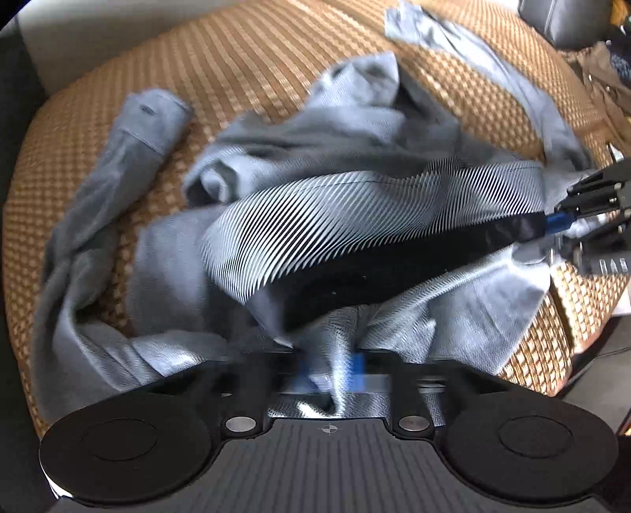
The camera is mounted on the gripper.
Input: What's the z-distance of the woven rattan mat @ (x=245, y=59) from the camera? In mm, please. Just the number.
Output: 237
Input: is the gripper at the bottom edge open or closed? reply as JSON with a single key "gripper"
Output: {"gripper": "open"}
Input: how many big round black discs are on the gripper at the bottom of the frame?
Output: There are two round black discs on it.
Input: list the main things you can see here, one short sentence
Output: I can see a crumpled grey garment with a black band, a woven golden-brown surface under it, a black gripper at the bottom and part of another at the right edge.
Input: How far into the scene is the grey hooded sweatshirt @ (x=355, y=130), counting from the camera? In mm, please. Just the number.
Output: 195
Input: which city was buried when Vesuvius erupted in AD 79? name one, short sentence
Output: Pompeii was buried by the eruption of Vesuvius in AD 79.
